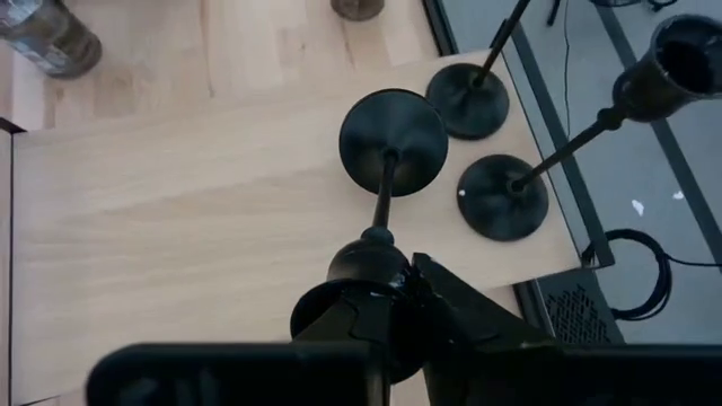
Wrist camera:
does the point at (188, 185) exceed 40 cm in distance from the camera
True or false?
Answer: False
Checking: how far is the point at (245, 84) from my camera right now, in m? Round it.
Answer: 0.46
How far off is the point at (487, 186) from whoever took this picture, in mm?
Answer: 272
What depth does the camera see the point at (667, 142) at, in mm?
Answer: 1406
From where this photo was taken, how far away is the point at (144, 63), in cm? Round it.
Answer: 47
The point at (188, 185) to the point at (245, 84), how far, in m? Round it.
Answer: 0.23
